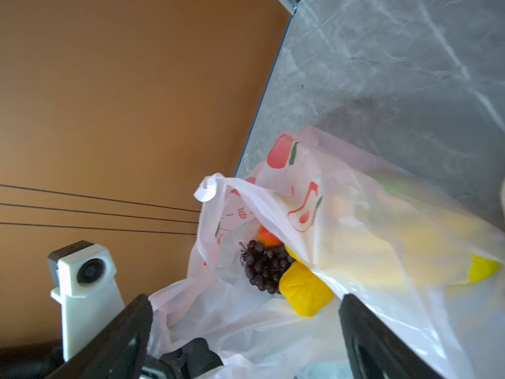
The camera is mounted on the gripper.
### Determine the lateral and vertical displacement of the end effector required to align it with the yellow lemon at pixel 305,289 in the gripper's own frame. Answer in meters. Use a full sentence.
To line the gripper up with the yellow lemon at pixel 305,289 in its own frame, it should move 0.081 m to the right and 0.180 m down.

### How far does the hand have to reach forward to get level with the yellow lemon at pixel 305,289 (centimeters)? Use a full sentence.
Only counting the approach direction, the yellow lemon at pixel 305,289 is forward of the fingertip plane by 15.5 cm.

